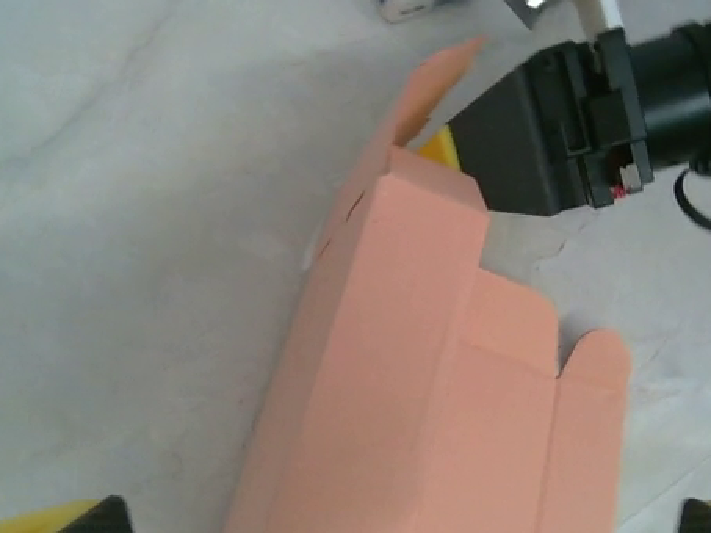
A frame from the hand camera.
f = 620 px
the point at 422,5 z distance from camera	361 millimeters.
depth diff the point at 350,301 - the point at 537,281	-152 millimeters.
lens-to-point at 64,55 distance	294 millimeters.
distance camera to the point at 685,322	356 millimeters.
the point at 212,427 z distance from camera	256 millimeters.
